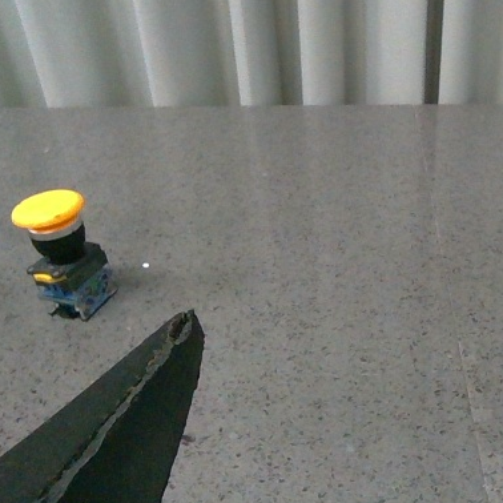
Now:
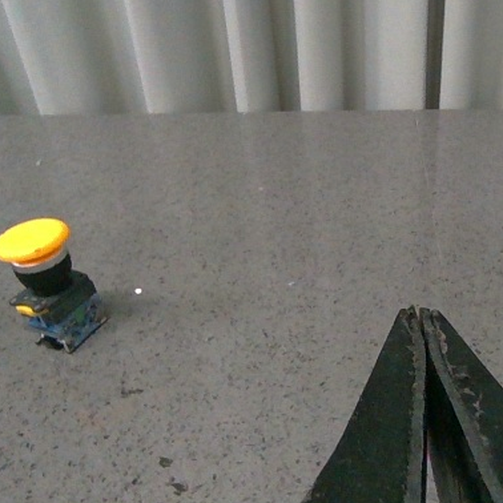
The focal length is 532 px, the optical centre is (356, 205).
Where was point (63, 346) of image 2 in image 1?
[78, 314]
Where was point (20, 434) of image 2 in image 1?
[33, 391]
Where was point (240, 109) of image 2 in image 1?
[243, 103]
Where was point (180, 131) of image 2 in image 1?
[185, 122]
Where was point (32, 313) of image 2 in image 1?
[50, 280]
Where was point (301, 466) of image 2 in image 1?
[304, 420]
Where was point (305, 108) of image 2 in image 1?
[307, 102]
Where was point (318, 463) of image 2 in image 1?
[320, 418]
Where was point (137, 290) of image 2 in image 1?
[145, 265]
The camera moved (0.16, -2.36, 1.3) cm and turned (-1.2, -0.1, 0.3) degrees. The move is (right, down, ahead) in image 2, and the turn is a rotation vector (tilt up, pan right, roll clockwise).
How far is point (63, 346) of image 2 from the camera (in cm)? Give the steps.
Same point in image 1: (78, 314)
Lens distortion: small
Corrected for the turn = (78, 314) rotated by (1.2, 0.1, -0.3) degrees = (81, 304)
Disparity in y = 304 − 346 = -42 px
Pixels from centre = 304 − 205 = 99 px
Depth = (focal length × move down − pixels from centre × move ahead) ÷ disparity = (532 × (-2.36) − 99 × 1.3) ÷ (-42) = (-1255.52 − 128.7) ÷ (-42) = -1384.22 ÷ (-42) = 33.0 cm
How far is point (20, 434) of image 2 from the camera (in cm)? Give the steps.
Same point in image 1: (33, 391)
Lens distortion: too large to triangulate
Estimated depth ≈ 27.4 cm
